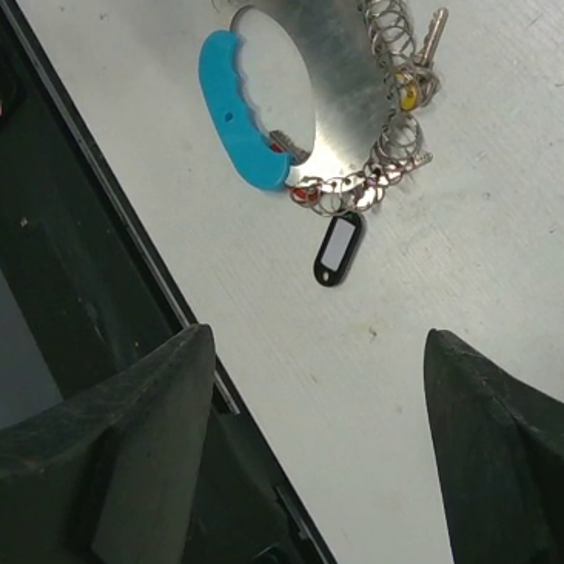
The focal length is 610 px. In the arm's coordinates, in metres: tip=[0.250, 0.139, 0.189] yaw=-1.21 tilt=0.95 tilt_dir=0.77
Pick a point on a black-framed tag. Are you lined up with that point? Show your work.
Black-framed tag: pixel (338, 248)
Spot straight below the gripper: (502, 296)
Offset right in the picture ≈ -0.097 m
Offset up in the picture ≈ 0.025 m
Picture right, in the arm's axes = (cos(yaw), sin(yaw)) = (cos(-1.21), sin(-1.21)) = (0.353, -0.936)
Picture up, in the arm's axes = (-sin(yaw), cos(yaw)) = (0.936, 0.353)
Move = offset right × picture right + offset up × picture up = -0.097 × (0.353, -0.936) + 0.025 × (0.936, 0.353) = (-0.011, 0.100) m
Goal = tip + move = (0.250, 0.139) + (-0.011, 0.100) = (0.239, 0.239) m
Length of the move = √((-0.011)² + 0.100²) = 0.101 m
Lined up (within 0.02 m)? 0.101 ≥ 0.02, so no
